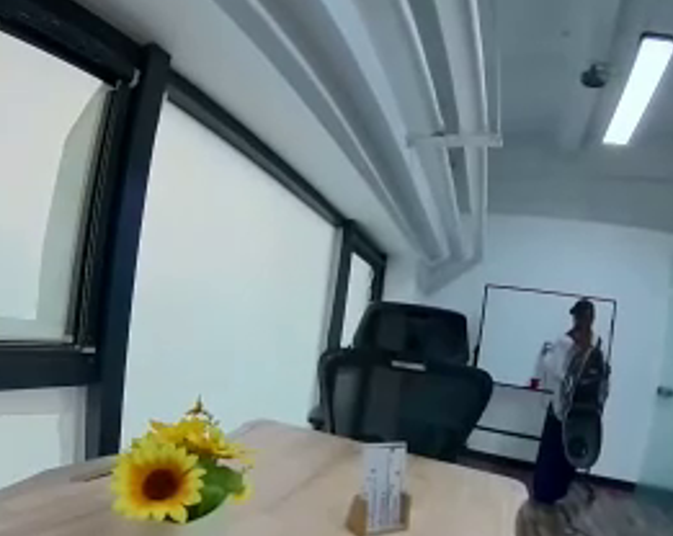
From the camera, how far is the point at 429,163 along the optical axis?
2.064 meters

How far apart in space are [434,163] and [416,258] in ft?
4.108

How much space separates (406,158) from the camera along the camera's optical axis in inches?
80.74

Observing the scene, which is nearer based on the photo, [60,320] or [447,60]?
[60,320]

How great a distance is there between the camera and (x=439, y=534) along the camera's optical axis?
55.3 cm

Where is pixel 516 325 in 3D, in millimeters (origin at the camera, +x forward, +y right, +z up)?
(3400, 1600, -457)

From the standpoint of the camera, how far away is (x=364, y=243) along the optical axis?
279.2cm

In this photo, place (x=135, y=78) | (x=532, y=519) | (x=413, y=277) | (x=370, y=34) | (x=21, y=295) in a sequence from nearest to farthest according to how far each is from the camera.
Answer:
(x=21, y=295)
(x=135, y=78)
(x=370, y=34)
(x=532, y=519)
(x=413, y=277)

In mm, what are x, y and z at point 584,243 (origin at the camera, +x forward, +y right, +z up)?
(3492, 2263, 297)

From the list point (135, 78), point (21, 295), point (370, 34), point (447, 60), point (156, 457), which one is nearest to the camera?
point (156, 457)

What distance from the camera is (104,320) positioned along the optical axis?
0.831m

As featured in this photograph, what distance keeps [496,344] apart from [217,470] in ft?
11.273

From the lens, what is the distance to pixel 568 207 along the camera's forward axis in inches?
141.95

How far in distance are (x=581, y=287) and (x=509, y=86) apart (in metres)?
1.786

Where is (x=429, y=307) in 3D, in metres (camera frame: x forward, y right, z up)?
(1.081, 0.255, -0.104)

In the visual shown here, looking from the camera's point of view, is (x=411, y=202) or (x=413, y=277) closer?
(x=411, y=202)

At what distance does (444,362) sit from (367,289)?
80.07 inches

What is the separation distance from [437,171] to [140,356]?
1.750 m

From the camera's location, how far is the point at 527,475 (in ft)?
10.000

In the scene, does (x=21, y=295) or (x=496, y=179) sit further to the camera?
(x=496, y=179)

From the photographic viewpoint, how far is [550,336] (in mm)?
3292

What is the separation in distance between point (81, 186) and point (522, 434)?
372.2 cm

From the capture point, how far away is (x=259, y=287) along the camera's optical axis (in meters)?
1.647
